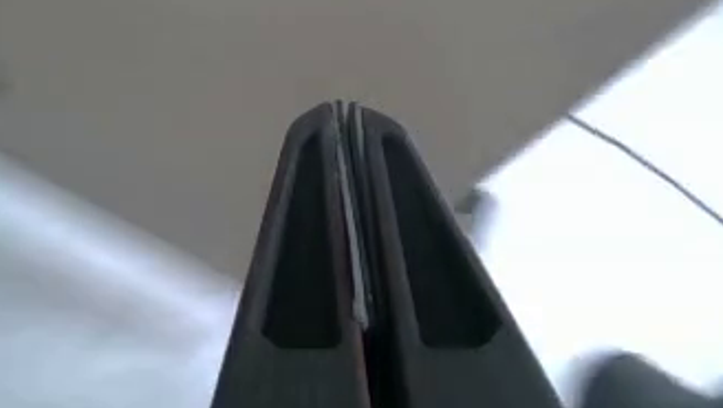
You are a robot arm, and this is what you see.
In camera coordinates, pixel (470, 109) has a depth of 46.0 cm.
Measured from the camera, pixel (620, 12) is 39.1 cm away.
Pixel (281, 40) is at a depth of 45.3 cm.
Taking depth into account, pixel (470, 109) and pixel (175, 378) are 54.8 cm apart.
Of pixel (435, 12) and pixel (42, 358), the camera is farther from pixel (42, 358).
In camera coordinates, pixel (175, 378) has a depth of 84.3 cm.
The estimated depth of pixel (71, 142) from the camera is 58.3 cm.
